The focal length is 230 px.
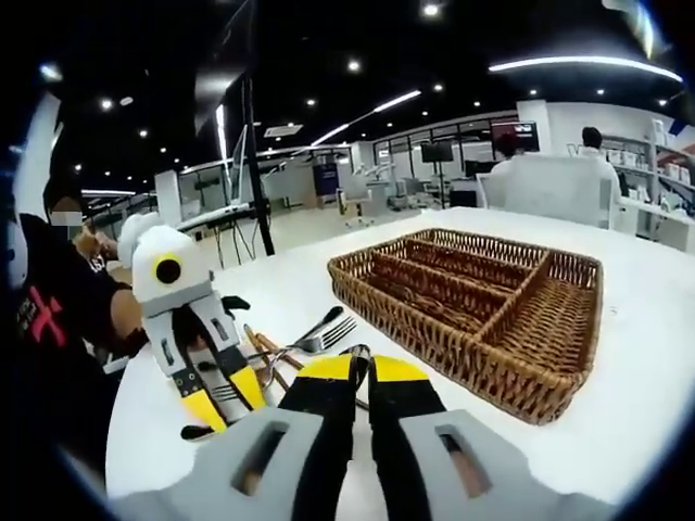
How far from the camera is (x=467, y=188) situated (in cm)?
378.8

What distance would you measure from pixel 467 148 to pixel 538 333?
5.547 metres

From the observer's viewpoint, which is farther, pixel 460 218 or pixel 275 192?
pixel 275 192

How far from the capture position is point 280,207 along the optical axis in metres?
5.349

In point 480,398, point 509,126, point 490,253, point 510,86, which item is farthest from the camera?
point 510,86

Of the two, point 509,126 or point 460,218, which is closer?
point 460,218

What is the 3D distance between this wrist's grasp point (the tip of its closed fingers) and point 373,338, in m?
0.127

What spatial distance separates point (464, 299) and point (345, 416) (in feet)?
0.712

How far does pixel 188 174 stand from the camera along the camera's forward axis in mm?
4107

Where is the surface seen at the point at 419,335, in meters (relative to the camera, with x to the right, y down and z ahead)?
(0.055, 0.075, 0.196)

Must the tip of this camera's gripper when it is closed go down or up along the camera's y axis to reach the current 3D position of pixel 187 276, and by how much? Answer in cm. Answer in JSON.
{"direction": "up", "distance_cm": 3.7}

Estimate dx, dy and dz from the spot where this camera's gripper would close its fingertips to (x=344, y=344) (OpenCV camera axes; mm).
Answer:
(-28, 46, 113)

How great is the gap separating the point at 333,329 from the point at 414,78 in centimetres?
444.4

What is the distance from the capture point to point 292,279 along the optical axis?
445 millimetres

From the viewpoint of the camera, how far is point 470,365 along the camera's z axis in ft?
0.483

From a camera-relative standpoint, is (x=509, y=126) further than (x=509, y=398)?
Yes

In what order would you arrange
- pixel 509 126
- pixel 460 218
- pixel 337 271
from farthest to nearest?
pixel 509 126 → pixel 460 218 → pixel 337 271

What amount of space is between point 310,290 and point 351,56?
357.3 centimetres

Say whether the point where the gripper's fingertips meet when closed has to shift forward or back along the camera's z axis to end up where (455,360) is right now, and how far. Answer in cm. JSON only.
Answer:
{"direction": "forward", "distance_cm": 3.3}

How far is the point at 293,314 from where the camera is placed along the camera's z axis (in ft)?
1.041

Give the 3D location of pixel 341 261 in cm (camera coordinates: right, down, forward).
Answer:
(-2.8, 1.2, 36.1)

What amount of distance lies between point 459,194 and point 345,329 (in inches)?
164.07

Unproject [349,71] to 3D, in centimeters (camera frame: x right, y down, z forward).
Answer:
(-16.9, -293.8, 284.8)

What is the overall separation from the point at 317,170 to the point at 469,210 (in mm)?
5037

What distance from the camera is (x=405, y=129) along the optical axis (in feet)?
16.883

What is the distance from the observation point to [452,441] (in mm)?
44

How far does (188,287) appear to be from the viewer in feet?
0.489
